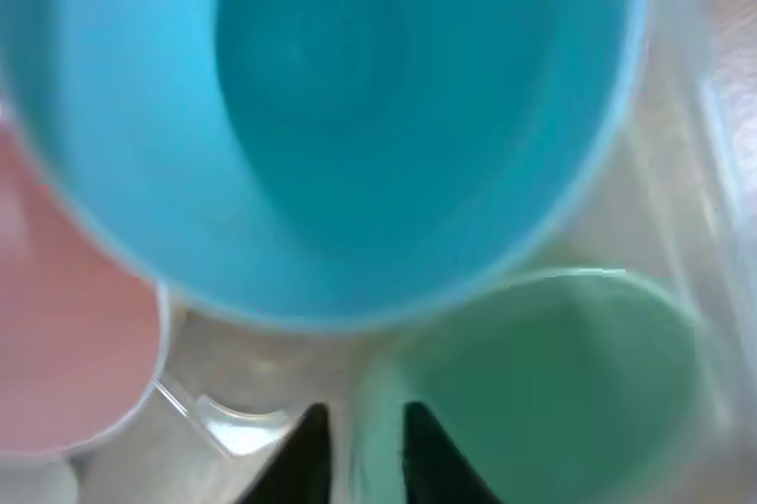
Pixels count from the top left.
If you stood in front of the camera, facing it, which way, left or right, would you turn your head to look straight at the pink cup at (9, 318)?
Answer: right
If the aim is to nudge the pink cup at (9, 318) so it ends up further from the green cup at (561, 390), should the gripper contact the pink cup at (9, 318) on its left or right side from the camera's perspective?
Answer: right
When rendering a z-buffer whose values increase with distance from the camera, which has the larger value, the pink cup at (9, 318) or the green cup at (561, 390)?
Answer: the green cup
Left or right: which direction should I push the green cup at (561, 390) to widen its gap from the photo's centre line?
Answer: right
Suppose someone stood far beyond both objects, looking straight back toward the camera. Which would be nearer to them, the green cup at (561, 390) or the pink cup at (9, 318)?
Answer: the green cup
